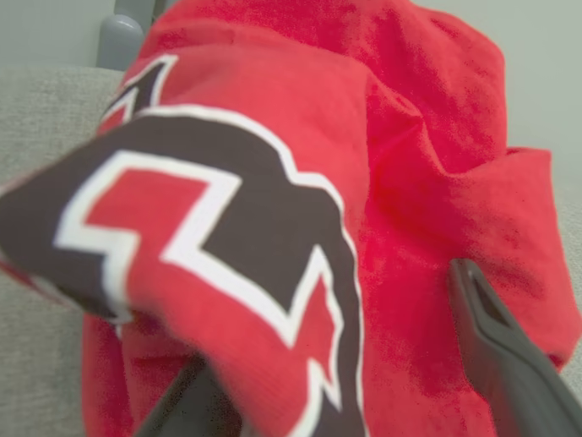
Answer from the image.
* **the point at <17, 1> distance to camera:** 44.4 cm
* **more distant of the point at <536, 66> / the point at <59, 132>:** The point at <536, 66>
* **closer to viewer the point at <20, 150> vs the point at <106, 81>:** The point at <20, 150>
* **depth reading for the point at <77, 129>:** 17.9 cm
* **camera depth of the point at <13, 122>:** 18.2 cm
